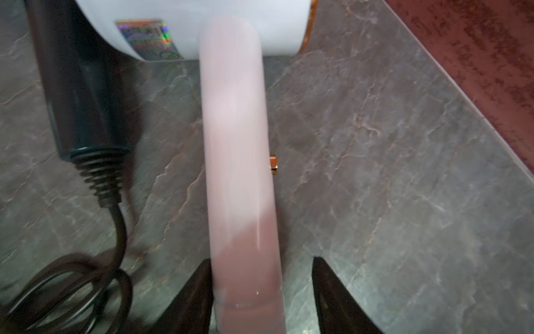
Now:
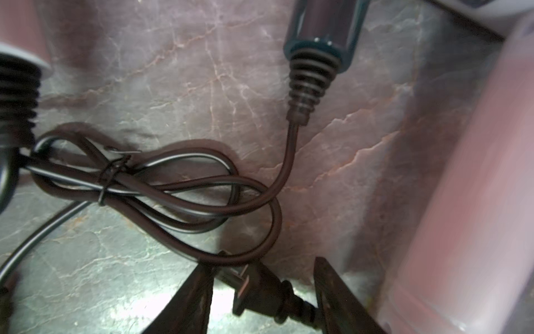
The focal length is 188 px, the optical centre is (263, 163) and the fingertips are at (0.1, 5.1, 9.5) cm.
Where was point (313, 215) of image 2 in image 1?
[176, 260]
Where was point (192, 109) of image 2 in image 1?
[38, 242]
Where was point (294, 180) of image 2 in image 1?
[147, 243]
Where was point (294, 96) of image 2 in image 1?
[96, 188]
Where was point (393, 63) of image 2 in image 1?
[181, 110]
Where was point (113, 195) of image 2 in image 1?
out of view
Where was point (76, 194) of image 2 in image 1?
out of view
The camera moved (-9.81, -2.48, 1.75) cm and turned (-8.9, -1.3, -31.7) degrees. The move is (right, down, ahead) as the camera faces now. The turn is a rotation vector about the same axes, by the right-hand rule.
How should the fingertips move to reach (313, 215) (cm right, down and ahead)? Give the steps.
Same point in image 1: (176, 260)
Lens distortion: small
With the camera's turn undone = (176, 260) rotated by (8.9, 1.3, 31.7) degrees = (156, 172)
Disparity in x = 156 - 313 = -157 px
Pixels from centre = 156 - 263 = -107 px
Depth = (focal length * move right - pixels from centre * move ahead) / disparity = (188 * (-9.81) - (-107) * 1.75) / (-157) = (-1844.28 - (-187.25)) / (-157) = -1657.03 / (-157) = 10.6 cm
Right of the camera ≈ 2.8 cm
Down from the camera ≈ 2.7 cm
From the fingertips = (right, down, depth) - fingertips = (2.8, 2.7, 10.6) - (0.1, 5.1, 9.5) = (2.7, -2.4, 1.1) cm
Between the fingers? no
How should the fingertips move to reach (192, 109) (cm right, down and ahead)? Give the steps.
Same point in image 1: (38, 242)
Lens distortion: small
With the camera's turn undone = (38, 242) rotated by (8.9, 1.3, 31.7) degrees = (48, 87)
Disparity in x = 48 - 192 = -144 px
Pixels from centre = 48 - 263 = -215 px
Depth = (focal length * move right - pixels from centre * move ahead) / disparity = (188 * (-9.81) - (-215) * 1.75) / (-144) = (-1844.28 - (-376.25)) / (-144) = -1468.03 / (-144) = 10.2 cm
Right of the camera ≈ -3.8 cm
Down from the camera ≈ -2.7 cm
From the fingertips = (right, down, depth) - fingertips = (-3.8, -2.7, 10.2) - (0.1, 5.1, 9.5) = (-3.9, -7.8, 0.7) cm
Between the fingers? no
